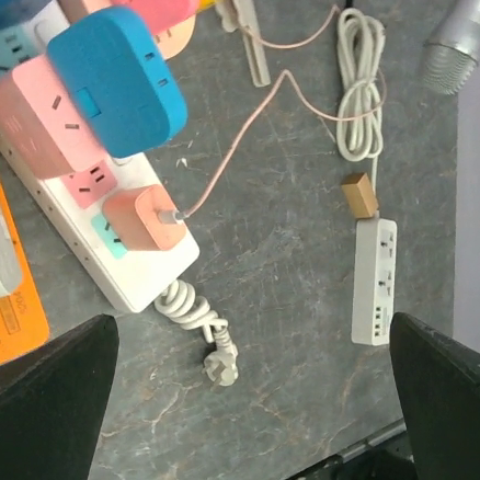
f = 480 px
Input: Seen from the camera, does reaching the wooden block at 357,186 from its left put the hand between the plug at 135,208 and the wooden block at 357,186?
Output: yes
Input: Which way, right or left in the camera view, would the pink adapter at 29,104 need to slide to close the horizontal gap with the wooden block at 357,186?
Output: right
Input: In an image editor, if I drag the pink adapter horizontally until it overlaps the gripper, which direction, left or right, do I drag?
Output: right
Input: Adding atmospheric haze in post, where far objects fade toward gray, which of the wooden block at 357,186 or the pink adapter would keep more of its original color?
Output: the pink adapter
